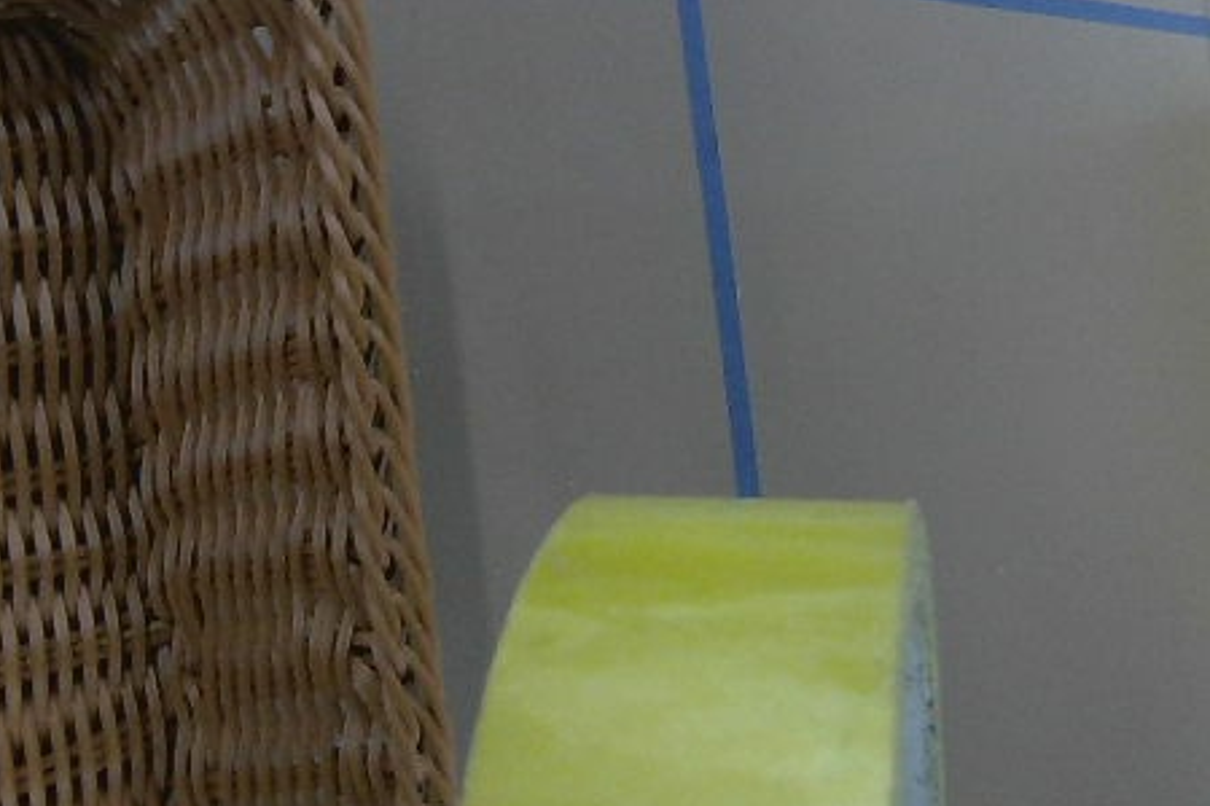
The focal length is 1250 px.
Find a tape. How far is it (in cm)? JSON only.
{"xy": [708, 726], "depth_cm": 12.0}
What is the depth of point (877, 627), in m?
0.128
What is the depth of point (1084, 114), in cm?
55.2
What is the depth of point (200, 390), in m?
0.269
